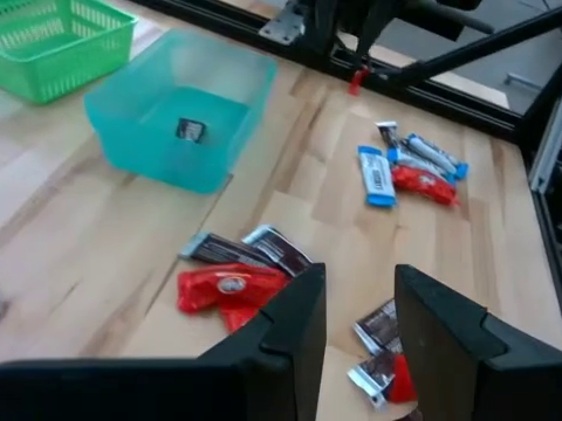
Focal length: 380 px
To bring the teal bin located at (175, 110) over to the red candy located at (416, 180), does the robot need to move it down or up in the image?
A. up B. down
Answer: B. down
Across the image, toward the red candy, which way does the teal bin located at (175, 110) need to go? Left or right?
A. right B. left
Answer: A. right
